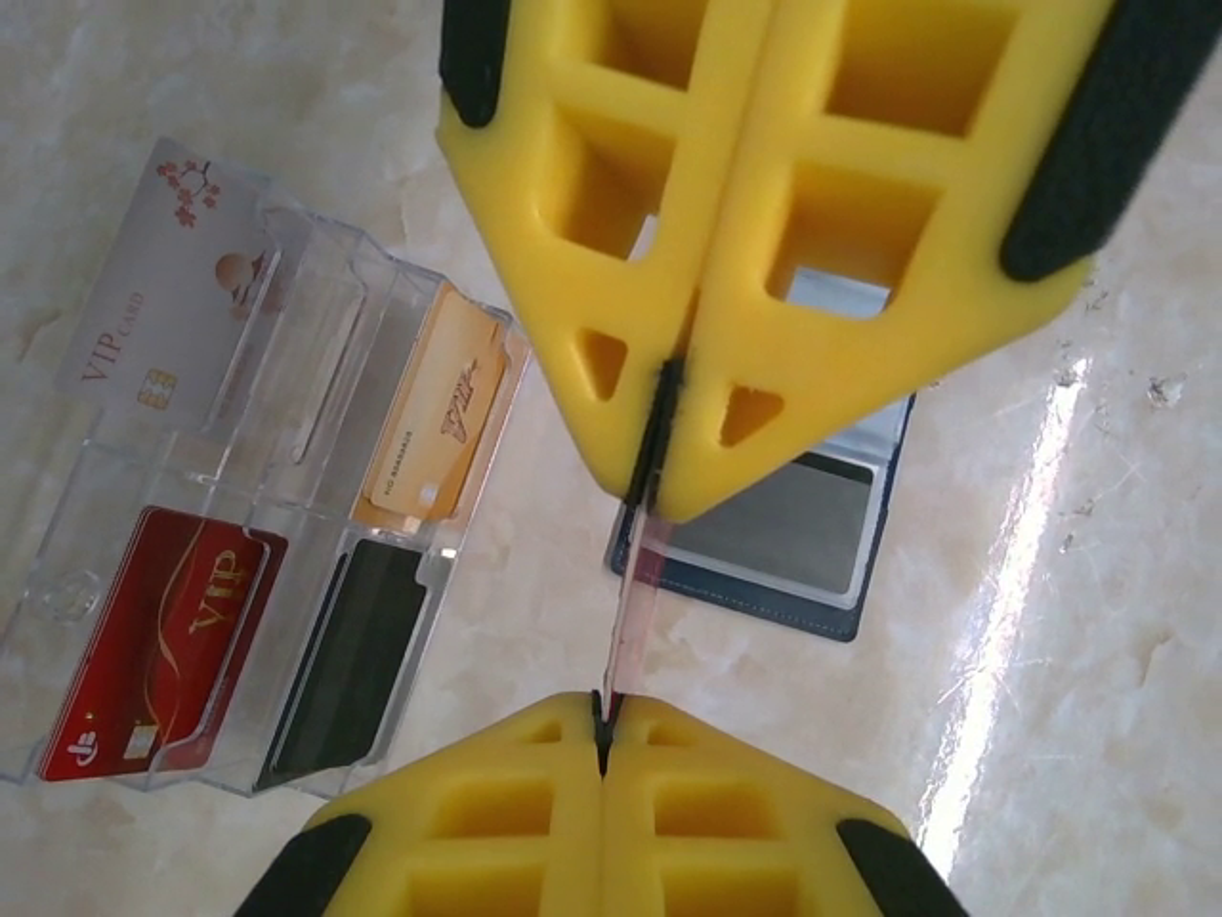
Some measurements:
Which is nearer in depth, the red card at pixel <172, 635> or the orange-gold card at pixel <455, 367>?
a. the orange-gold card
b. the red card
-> b. the red card
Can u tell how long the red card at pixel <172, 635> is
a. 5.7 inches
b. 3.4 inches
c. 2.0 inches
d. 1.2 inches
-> b. 3.4 inches
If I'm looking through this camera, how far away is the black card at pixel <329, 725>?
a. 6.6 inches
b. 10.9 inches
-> b. 10.9 inches
